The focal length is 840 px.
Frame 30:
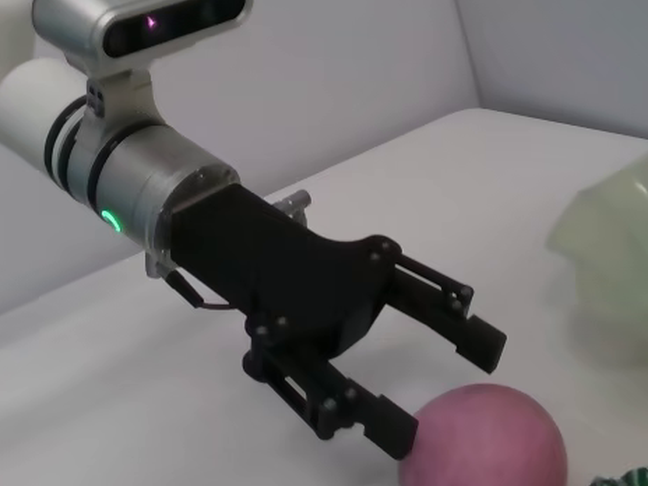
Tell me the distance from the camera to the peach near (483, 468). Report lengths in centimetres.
Depth: 33.2 cm.
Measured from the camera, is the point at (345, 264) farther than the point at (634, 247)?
no
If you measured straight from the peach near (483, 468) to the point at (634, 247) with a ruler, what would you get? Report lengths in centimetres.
Roughly 19.4 cm.
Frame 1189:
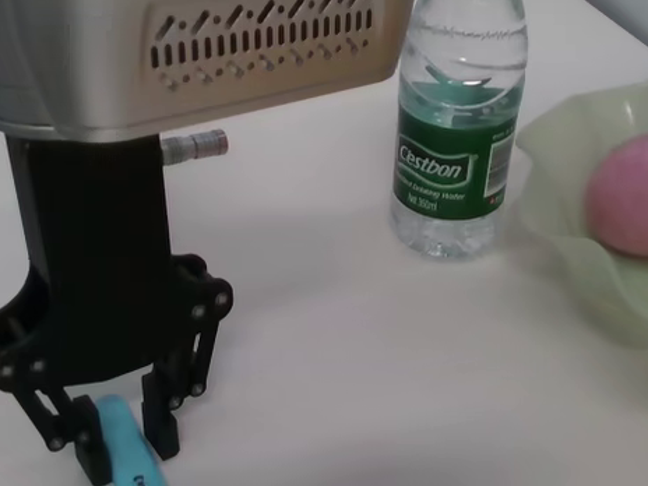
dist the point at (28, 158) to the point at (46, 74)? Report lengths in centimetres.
About 3.9 cm.
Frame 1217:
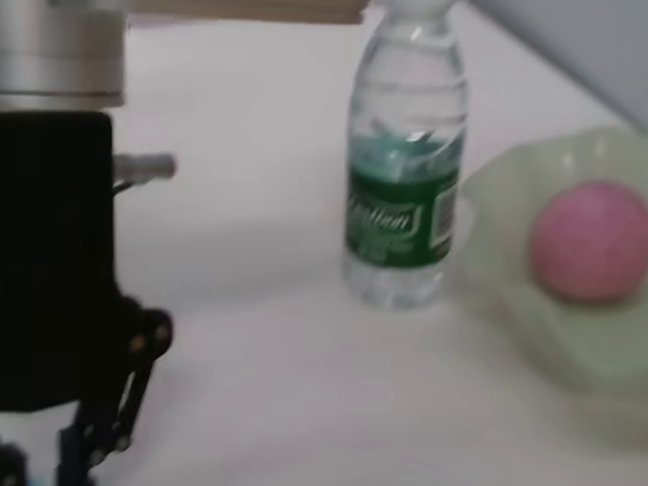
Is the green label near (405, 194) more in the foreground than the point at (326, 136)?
yes
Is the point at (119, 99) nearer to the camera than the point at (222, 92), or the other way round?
Looks like the point at (119, 99).
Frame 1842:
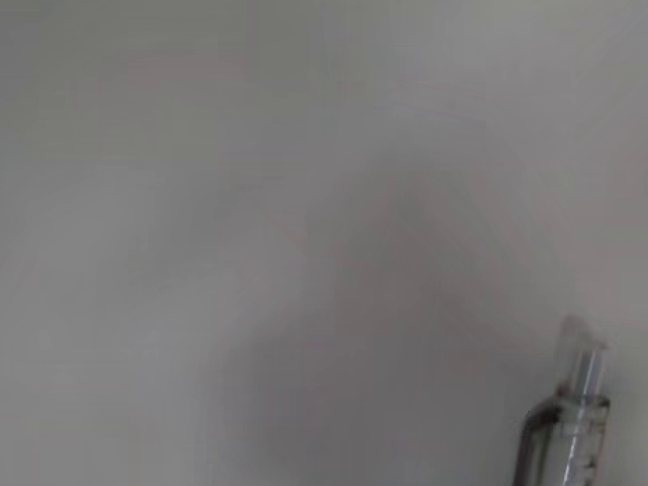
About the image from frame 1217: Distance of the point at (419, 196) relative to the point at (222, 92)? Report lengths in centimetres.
Just about 32.1 cm.
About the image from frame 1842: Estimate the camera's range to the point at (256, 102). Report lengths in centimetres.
Its depth is about 19.3 cm.
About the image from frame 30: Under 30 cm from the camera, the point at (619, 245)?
no
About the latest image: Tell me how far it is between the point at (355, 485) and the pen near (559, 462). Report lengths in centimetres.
The distance is about 4.5 cm.
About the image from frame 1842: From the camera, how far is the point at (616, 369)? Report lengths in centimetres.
Estimated at 18.9 cm.
